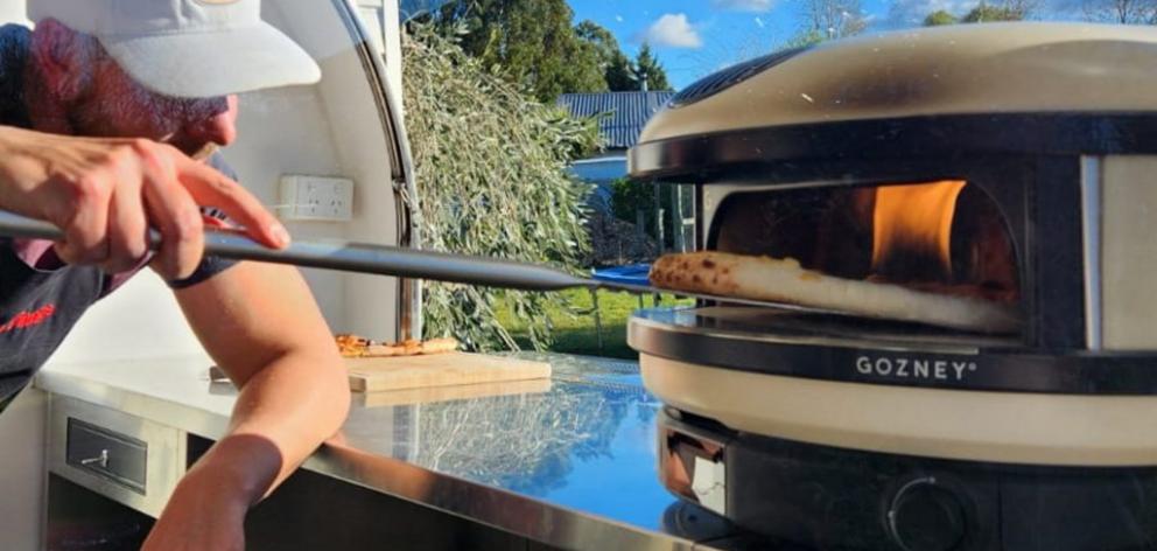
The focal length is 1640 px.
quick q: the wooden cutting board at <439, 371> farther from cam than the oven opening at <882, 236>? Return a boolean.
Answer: true
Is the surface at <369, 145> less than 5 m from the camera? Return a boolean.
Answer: true
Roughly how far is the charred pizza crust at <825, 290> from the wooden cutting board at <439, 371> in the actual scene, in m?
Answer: 0.96
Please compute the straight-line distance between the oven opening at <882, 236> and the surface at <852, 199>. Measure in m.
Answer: 0.04
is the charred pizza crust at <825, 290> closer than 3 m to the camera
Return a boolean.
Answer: true
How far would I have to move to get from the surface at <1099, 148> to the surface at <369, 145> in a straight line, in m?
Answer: 1.47
